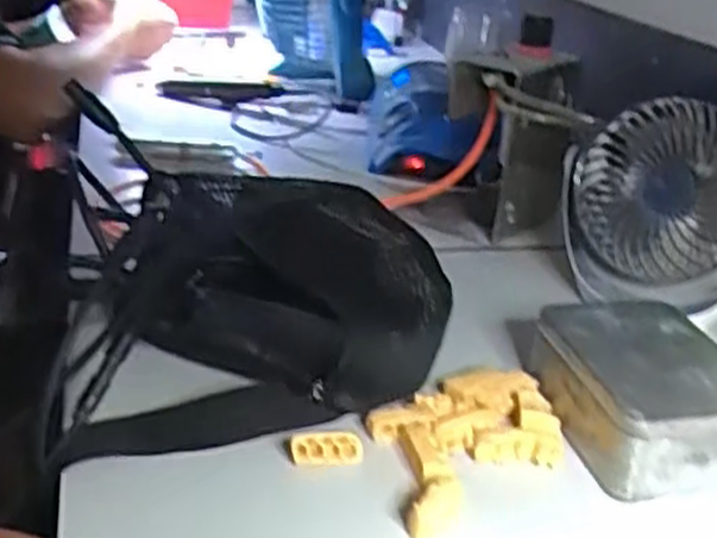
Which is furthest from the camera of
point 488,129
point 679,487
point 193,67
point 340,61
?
point 193,67

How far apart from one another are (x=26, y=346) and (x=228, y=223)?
374 mm

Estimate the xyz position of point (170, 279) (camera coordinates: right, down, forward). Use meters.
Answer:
(-0.109, 0.006, 0.520)

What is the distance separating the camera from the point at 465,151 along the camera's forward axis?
0.785 metres

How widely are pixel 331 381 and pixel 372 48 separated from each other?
904 mm

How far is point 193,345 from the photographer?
0.521m

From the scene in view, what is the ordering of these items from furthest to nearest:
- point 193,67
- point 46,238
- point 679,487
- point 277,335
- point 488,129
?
point 193,67, point 46,238, point 488,129, point 277,335, point 679,487

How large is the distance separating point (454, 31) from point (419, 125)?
0.437 ft

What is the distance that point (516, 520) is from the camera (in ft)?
1.513

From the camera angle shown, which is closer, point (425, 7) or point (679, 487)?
point (679, 487)

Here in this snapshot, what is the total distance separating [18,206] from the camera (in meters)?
1.018

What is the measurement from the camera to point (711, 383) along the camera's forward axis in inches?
17.71

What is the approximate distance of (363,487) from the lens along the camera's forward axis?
453 mm

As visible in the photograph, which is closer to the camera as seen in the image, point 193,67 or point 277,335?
point 277,335

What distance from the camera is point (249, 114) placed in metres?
0.981

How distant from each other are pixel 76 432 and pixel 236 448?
0.079m

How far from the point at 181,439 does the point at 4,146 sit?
2.220 feet

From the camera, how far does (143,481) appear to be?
456 millimetres

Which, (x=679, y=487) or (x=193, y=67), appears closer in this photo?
(x=679, y=487)

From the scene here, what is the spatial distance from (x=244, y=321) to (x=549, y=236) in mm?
340

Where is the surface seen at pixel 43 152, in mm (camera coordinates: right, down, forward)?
(-419, -155, 1205)

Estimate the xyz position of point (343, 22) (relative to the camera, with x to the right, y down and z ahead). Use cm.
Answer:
(-1.8, -29.4, 104.9)

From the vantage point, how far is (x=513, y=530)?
1.510 ft
